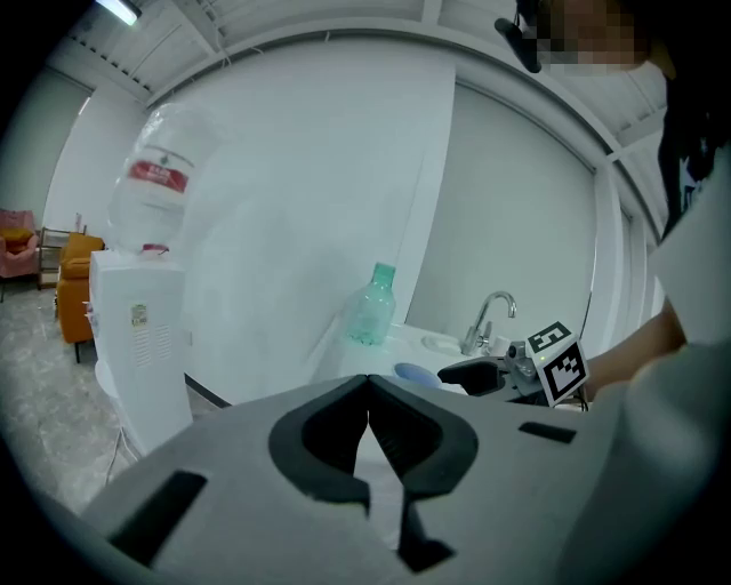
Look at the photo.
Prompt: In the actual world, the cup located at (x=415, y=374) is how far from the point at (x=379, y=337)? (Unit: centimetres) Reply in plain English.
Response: The Euclidean distance from the cup located at (x=415, y=374) to the point at (x=379, y=337) measures 26.4 cm.

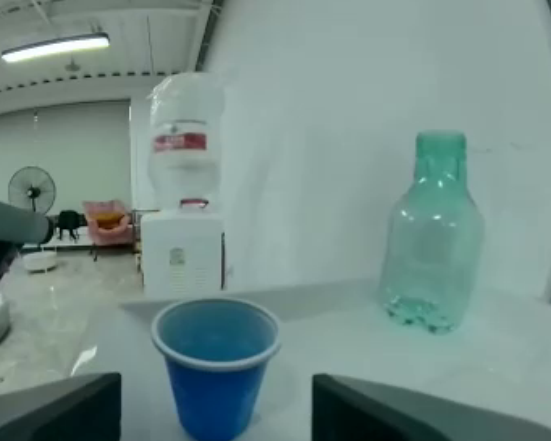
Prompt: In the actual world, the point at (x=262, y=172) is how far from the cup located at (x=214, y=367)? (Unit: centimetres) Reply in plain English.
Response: The Euclidean distance from the point at (x=262, y=172) to the cup located at (x=214, y=367) measures 115.0 cm.

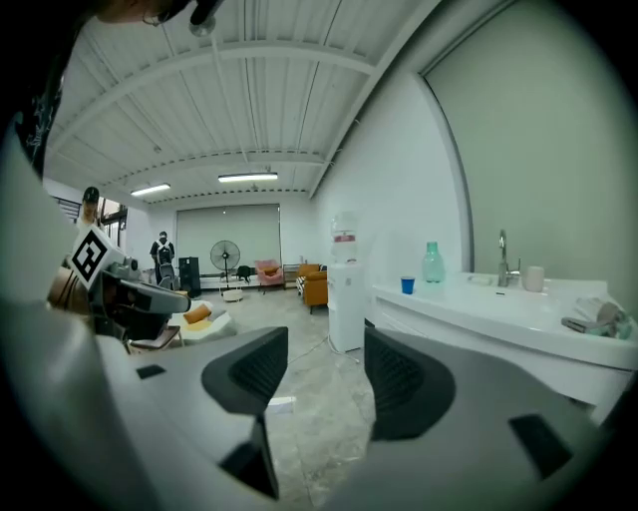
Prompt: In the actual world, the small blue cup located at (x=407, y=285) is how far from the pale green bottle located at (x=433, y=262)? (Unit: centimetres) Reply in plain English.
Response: The Euclidean distance from the small blue cup located at (x=407, y=285) to the pale green bottle located at (x=433, y=262) measures 30.6 cm.

